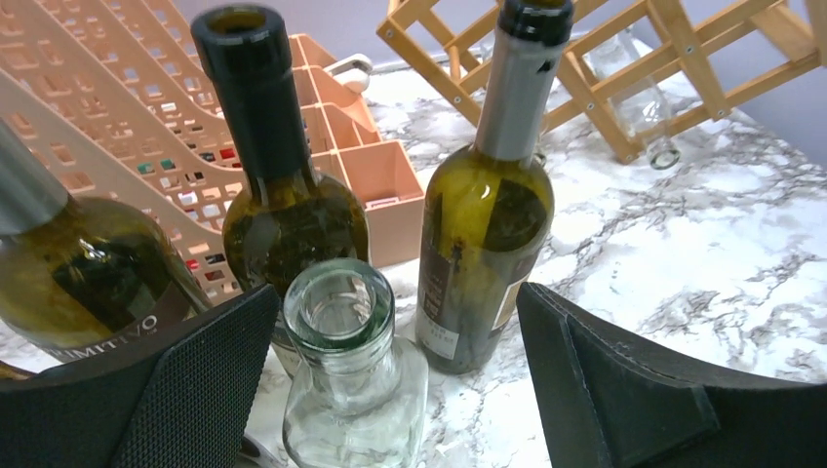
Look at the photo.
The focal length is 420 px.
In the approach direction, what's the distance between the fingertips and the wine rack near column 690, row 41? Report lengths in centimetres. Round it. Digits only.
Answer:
34
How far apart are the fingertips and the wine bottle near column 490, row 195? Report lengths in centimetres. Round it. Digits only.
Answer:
9
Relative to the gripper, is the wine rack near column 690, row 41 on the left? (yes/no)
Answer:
No.
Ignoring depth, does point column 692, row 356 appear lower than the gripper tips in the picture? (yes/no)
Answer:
Yes.
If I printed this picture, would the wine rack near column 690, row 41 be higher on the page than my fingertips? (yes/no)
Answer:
Yes.
